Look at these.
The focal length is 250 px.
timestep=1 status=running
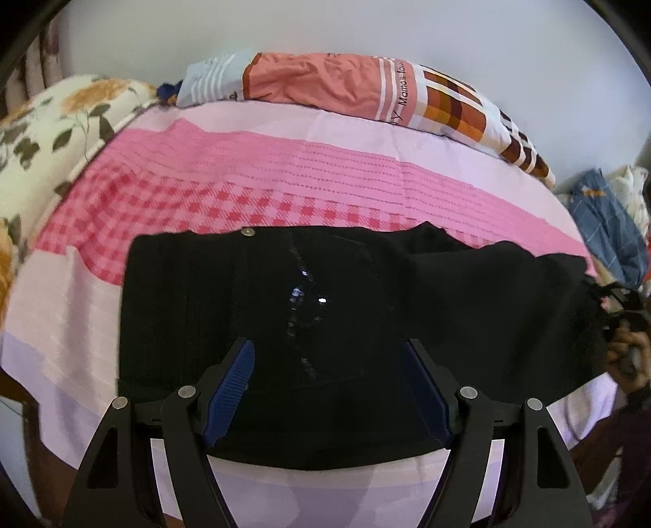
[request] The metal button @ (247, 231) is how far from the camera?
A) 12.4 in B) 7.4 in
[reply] B
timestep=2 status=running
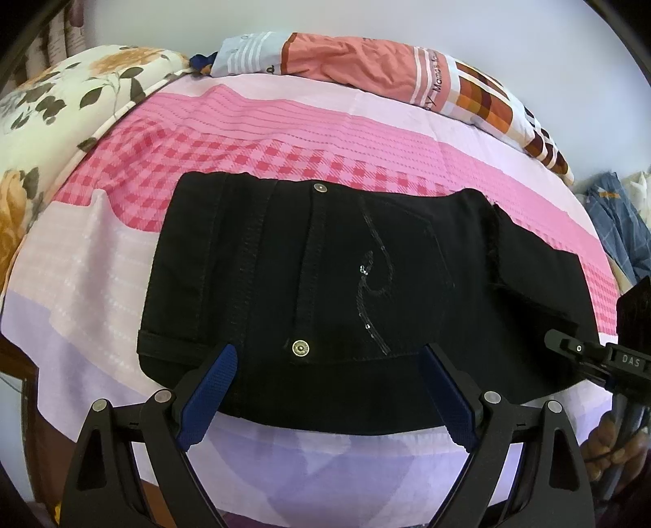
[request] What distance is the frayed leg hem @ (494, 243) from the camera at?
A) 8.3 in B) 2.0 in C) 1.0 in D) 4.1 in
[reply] A
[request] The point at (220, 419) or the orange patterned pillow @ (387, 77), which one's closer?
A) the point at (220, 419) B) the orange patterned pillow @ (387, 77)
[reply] A
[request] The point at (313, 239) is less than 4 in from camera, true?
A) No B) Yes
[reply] A
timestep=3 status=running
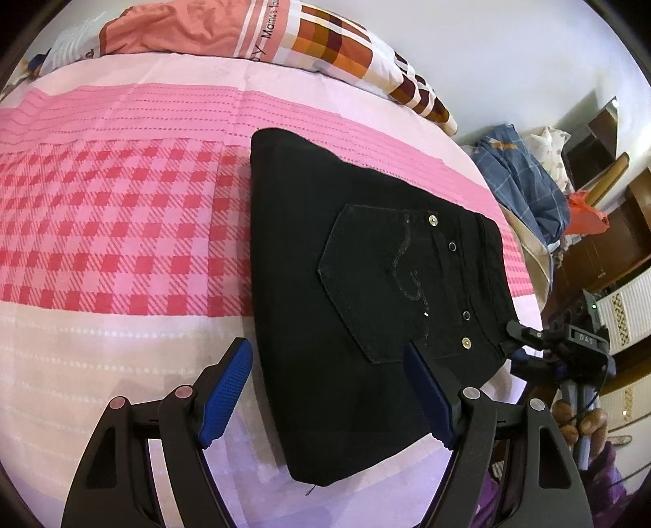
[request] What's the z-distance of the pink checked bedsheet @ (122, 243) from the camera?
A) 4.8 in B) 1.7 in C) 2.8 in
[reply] A
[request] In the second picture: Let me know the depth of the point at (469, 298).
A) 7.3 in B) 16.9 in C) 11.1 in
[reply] A
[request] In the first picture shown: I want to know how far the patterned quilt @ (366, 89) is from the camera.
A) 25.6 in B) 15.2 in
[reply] B
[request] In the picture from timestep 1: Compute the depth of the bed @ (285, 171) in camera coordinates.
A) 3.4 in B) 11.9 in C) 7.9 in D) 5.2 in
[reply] B
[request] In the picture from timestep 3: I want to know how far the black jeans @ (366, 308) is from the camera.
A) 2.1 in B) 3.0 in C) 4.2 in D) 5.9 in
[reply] D
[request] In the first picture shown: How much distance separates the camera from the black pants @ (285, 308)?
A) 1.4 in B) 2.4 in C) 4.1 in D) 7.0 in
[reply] D
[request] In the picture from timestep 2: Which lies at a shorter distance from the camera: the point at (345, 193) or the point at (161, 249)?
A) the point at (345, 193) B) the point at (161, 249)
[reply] B
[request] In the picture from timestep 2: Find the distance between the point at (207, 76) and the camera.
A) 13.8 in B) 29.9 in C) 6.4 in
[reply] A
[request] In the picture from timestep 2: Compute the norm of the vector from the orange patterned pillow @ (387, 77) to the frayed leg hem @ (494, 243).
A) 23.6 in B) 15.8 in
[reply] B
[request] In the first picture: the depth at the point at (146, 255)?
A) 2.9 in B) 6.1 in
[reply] B
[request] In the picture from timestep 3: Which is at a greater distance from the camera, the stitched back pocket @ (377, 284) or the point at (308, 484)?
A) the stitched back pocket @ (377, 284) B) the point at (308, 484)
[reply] A
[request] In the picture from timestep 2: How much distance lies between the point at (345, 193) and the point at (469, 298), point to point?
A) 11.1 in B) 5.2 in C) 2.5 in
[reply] B
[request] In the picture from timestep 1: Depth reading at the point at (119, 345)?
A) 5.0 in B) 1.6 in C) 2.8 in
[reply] A
